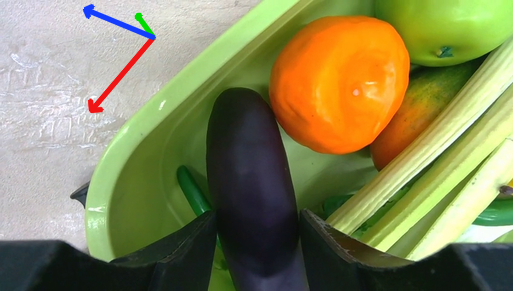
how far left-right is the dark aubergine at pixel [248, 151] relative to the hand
left by 0.4 centimetres
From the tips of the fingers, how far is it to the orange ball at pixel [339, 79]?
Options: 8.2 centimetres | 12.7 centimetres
8.2 centimetres
